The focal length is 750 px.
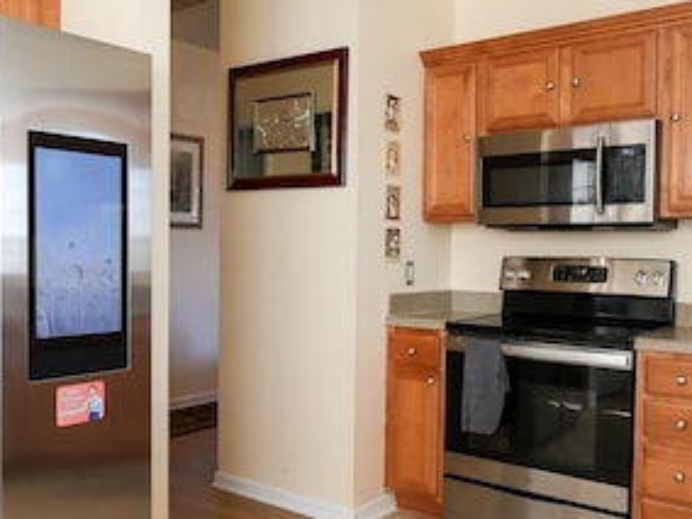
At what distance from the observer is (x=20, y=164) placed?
5.88 ft

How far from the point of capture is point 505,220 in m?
3.55

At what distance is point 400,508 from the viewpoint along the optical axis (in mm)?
3629

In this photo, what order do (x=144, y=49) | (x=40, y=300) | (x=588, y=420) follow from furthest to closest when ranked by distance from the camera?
(x=588, y=420)
(x=144, y=49)
(x=40, y=300)

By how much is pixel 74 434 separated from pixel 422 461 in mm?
1960

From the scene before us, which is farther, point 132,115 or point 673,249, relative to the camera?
point 673,249

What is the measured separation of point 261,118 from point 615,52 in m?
1.61

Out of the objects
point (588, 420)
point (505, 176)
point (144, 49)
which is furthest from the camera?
point (505, 176)

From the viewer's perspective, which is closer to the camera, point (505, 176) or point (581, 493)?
point (581, 493)

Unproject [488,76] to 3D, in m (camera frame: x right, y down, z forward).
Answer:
(0.66, -0.86, 3.64)

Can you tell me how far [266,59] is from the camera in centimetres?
370

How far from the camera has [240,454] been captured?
3.80 m

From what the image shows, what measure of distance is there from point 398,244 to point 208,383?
2.76 m

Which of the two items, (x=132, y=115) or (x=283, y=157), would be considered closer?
(x=132, y=115)

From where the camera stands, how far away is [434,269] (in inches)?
156

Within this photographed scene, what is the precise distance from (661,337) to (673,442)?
39 cm

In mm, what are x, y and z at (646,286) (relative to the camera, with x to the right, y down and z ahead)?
(1317, 123, 3441)

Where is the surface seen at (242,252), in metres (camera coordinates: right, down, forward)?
(-0.54, -0.04, 3.81)

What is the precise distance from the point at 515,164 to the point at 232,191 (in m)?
1.39

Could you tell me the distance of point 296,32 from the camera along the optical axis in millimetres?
3600

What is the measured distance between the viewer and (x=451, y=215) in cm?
375

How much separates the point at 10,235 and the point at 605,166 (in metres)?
2.46

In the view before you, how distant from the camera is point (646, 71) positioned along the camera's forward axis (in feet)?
10.6
